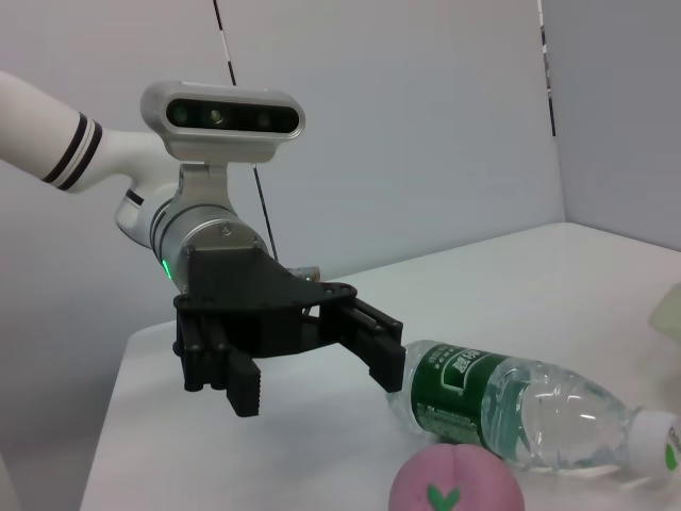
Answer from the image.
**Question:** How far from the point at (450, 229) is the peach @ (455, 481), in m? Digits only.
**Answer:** 0.58

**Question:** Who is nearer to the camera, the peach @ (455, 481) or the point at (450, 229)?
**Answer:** peach @ (455, 481)

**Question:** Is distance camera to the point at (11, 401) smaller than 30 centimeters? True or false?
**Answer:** False.

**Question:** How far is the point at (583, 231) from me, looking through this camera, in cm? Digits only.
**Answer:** 83

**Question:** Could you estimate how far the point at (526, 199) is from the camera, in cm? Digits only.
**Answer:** 88

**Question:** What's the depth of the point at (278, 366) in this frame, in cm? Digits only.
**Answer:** 60

